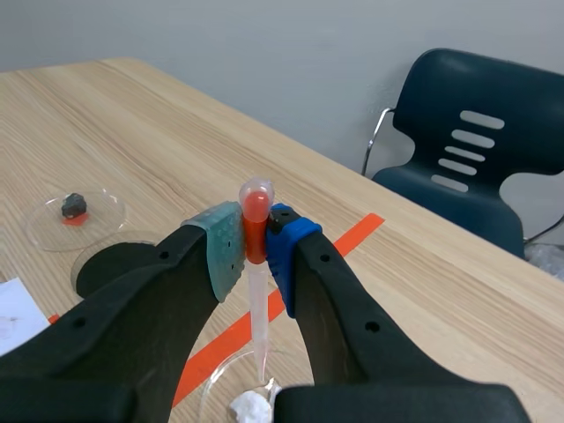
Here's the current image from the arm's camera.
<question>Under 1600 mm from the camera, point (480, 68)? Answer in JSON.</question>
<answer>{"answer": true}</answer>
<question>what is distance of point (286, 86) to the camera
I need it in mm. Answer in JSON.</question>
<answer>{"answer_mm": 1049}</answer>
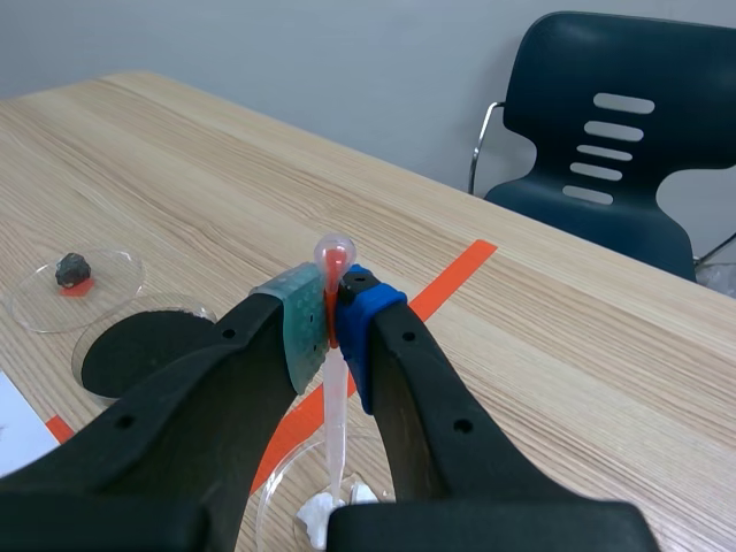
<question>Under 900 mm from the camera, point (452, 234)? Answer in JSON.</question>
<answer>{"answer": true}</answer>
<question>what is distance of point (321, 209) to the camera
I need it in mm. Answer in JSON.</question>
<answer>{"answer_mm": 438}</answer>
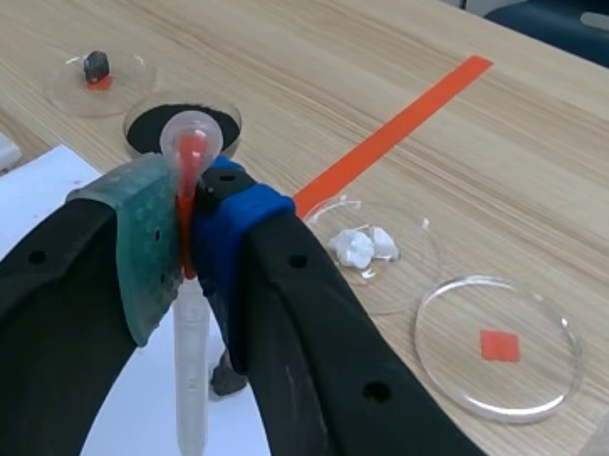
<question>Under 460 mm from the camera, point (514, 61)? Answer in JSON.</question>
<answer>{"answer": false}</answer>
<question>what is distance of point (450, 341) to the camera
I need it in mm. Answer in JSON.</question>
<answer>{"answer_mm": 393}</answer>
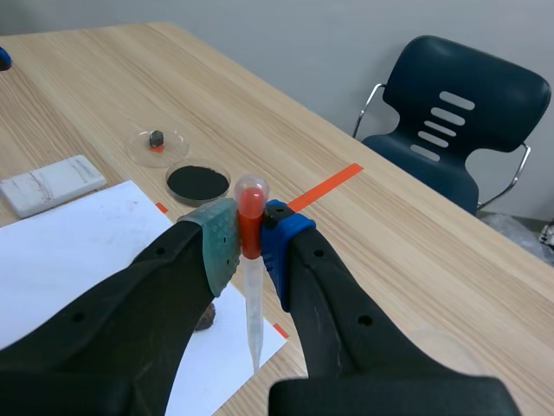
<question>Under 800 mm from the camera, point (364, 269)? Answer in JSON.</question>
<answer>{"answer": true}</answer>
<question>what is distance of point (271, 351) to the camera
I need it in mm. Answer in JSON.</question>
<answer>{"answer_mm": 341}</answer>
